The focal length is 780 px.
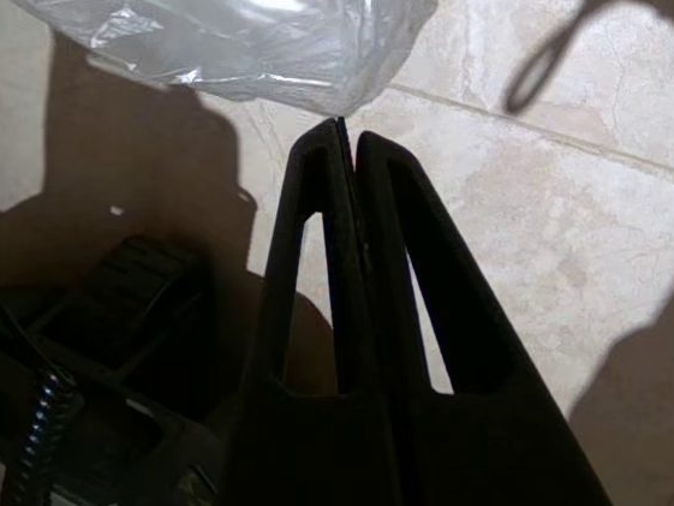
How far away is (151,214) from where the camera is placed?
63.2 centimetres

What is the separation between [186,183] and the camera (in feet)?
1.97

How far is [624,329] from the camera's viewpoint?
0.52m

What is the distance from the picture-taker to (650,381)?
1.733ft

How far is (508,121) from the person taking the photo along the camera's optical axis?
1.564ft

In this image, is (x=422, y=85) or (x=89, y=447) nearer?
(x=89, y=447)

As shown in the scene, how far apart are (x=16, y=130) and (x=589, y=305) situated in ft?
1.57

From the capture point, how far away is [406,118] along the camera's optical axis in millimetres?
502

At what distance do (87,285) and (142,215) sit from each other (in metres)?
0.11

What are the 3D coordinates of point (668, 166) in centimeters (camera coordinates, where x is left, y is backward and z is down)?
(-19.0, -45.4, -5.0)

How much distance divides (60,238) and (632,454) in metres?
0.49

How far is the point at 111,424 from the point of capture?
455mm

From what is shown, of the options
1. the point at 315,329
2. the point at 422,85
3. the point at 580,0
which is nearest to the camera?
the point at 580,0

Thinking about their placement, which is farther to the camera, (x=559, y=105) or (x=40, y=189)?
(x=40, y=189)

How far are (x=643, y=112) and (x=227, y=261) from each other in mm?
329

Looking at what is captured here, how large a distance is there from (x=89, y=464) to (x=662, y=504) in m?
0.40

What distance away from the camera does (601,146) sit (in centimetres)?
46.3

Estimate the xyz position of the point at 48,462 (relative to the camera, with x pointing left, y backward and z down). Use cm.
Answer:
(14.6, -39.6, 10.5)

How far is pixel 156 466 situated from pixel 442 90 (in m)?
0.28

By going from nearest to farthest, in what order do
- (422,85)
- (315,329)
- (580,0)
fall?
(580,0), (422,85), (315,329)

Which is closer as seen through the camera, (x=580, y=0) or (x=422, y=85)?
(x=580, y=0)

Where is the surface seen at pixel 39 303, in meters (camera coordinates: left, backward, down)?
(0.245, -0.632, 0.041)

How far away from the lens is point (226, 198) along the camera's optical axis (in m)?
0.59
